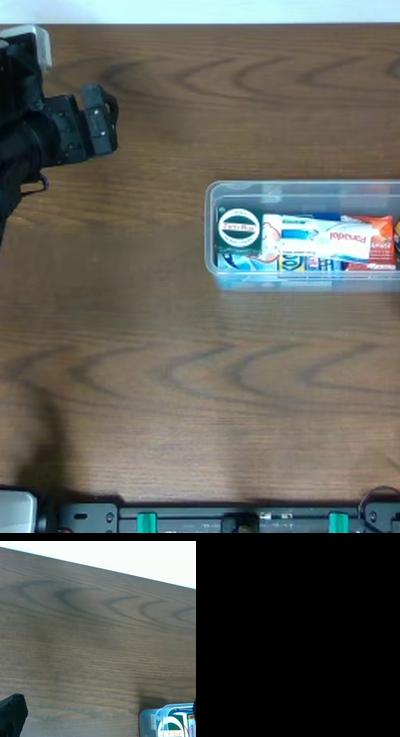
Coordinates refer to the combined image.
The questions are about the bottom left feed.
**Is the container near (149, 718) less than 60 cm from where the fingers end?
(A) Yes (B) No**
A

